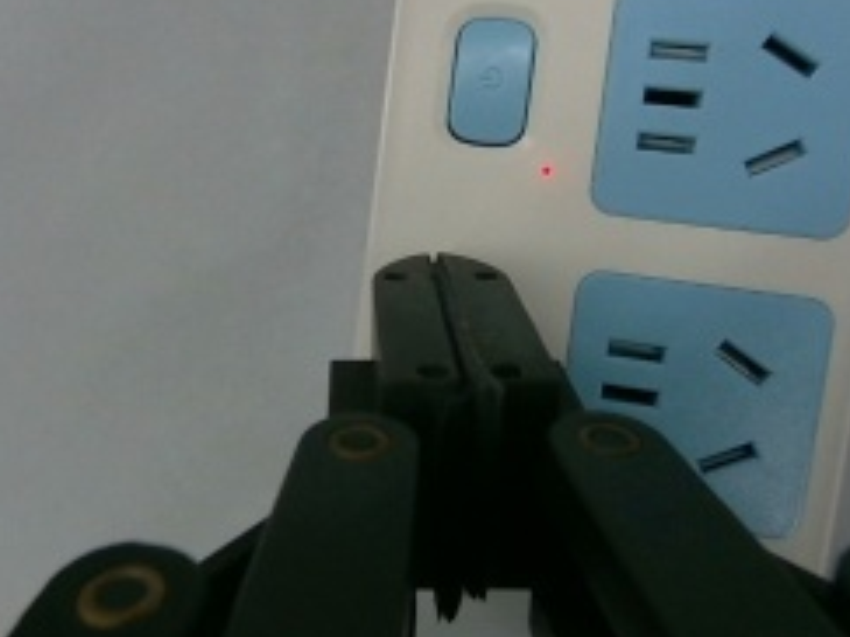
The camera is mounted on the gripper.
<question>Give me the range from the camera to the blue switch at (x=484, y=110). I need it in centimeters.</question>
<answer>about 11.1 centimeters</answer>
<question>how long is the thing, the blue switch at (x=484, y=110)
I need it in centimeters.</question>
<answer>about 1.9 centimeters</answer>
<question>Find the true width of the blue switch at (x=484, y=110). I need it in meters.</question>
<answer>about 0.011 meters</answer>
